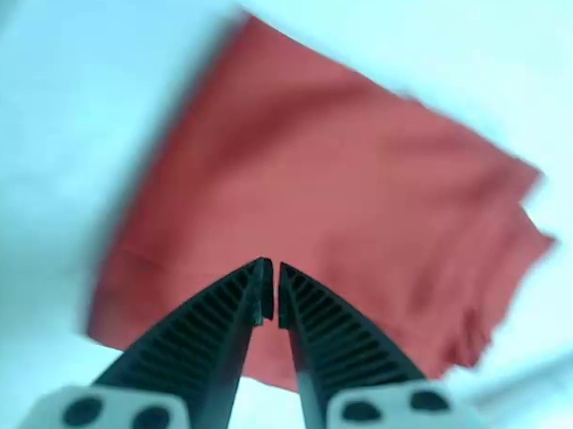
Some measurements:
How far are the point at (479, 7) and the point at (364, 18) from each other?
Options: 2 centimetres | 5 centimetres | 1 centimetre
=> 5 centimetres
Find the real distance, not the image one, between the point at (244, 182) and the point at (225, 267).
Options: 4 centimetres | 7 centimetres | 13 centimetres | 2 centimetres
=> 4 centimetres
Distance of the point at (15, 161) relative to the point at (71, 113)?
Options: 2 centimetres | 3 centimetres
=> 3 centimetres
